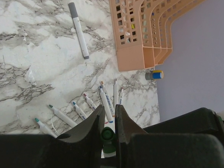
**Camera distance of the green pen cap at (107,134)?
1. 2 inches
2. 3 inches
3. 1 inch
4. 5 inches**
4

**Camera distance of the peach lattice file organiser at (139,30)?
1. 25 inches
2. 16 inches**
2

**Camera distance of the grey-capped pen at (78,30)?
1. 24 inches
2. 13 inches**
2

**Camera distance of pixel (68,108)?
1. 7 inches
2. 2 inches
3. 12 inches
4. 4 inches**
3

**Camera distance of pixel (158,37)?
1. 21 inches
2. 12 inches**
1

